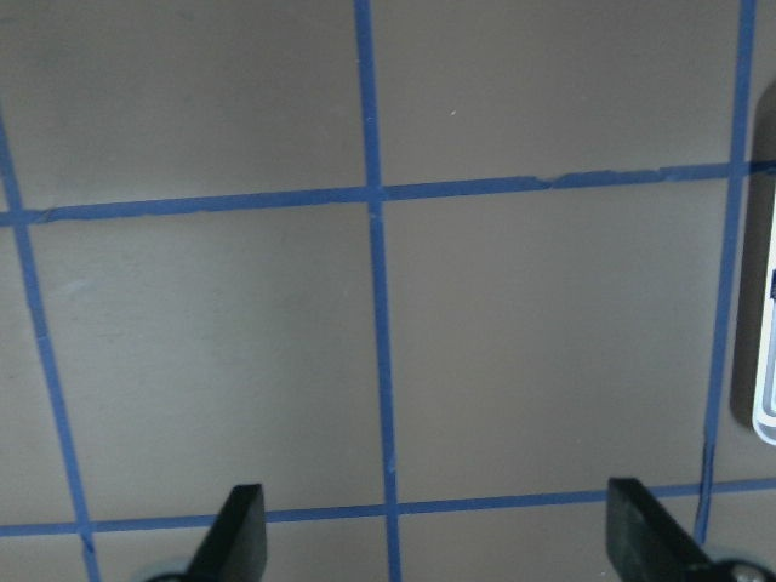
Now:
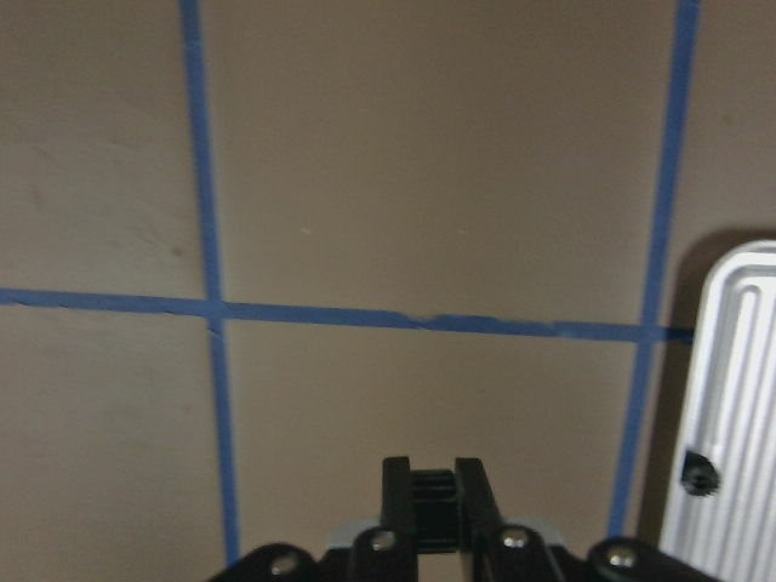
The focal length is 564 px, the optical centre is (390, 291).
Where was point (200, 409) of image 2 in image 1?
[364, 287]
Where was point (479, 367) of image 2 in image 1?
[601, 217]
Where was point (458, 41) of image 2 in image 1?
out of view
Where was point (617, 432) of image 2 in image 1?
[719, 260]
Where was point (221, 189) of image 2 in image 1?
[378, 85]
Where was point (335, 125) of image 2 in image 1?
[471, 18]
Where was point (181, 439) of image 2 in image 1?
[347, 318]
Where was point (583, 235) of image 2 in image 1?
[679, 90]
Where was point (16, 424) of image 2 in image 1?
[198, 326]
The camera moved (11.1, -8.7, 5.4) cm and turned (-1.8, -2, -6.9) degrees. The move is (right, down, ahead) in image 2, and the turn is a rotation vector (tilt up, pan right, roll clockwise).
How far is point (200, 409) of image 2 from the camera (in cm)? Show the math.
In image 1: (364, 287)
Lens distortion: small
Corrected for the turn = (364, 287) rotated by (1.8, 2, 6.9) degrees = (385, 267)
Disparity in x = 385 - 200 = 185 px
Pixels from centre = 385 - 390 = -5 px
Depth = (focal length * move right - pixels from centre * move ahead) / disparity = (564 * 11.1 - (-5) * 5.4) / 185 = (6260.4 - (-27)) / 185 = 6287.4 / 185 = 34.0 cm
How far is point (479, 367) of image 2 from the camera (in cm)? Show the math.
In image 1: (601, 217)
Lens distortion: small
Corrected for the turn = (601, 217) rotated by (1.8, 2, 6.9) degrees = (633, 225)
Disparity in x = 633 - 479 = 154 px
Pixels from centre = 633 - 390 = 243 px
Depth = (focal length * move right - pixels from centre * move ahead) / disparity = (564 * 11.1 - 243 * 5.4) / 154 = (6260.4 - 1312.2) / 154 = 4948.2 / 154 = 32.1 cm
